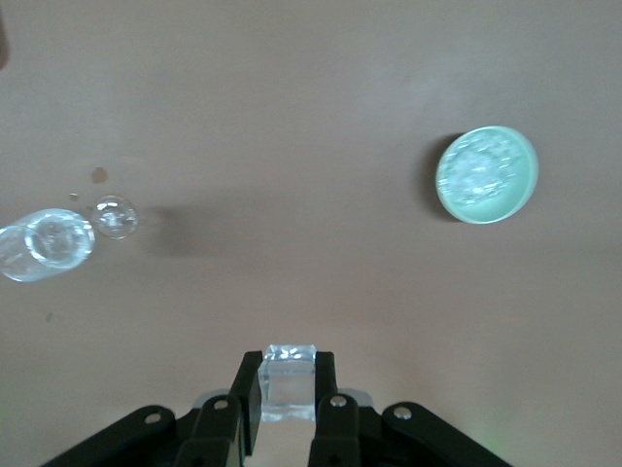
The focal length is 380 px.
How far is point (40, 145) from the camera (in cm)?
56.4
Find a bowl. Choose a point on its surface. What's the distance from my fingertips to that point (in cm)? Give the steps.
Where the fingertips would meet: at (288, 372), depth ≈ 16.4 cm
Bowl: at (453, 200), depth ≈ 55.4 cm
Forward = object depth - fingertip depth = 55.4 - 16.4 = 39.0 cm
Right of the fingertips ≈ 21.8 cm
Down from the fingertips ≈ -11.0 cm
Straight-line distance = √(forward² + right² + down²) = √(39.0² + 21.8² + (-11.0)²) = 46.0 cm
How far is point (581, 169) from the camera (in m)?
0.569
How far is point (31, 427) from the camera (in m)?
0.691
